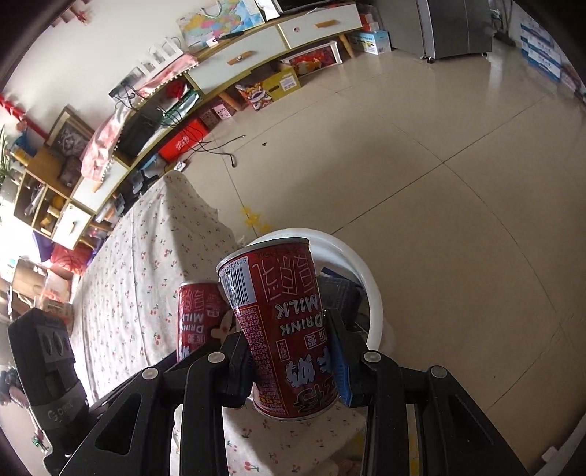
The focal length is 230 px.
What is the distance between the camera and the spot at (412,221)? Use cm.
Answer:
49.6
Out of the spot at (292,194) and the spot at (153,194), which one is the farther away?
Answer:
spot at (292,194)
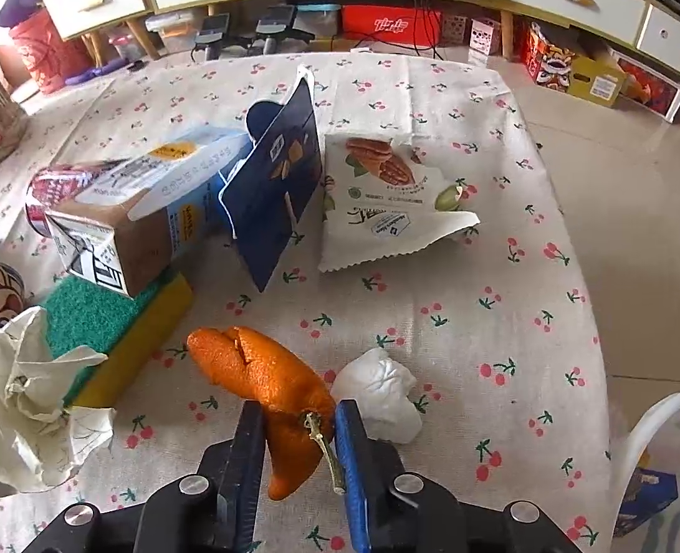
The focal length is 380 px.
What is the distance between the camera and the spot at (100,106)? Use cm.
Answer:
29.3
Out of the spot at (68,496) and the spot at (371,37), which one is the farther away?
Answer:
spot at (371,37)
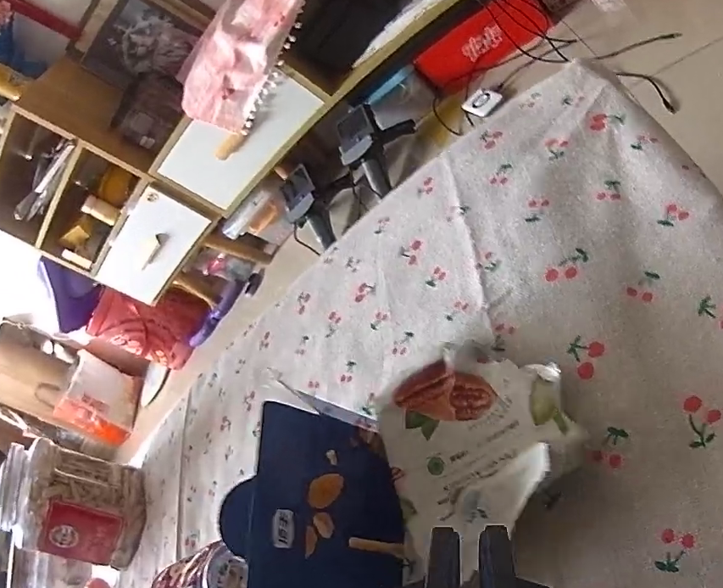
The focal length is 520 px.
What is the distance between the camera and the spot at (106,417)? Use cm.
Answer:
178.7
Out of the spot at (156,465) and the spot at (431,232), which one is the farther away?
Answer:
spot at (156,465)
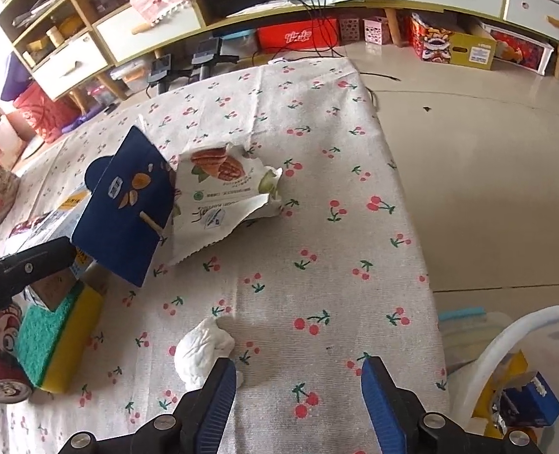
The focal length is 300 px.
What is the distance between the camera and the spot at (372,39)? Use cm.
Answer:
91.8
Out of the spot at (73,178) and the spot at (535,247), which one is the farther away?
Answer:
spot at (535,247)
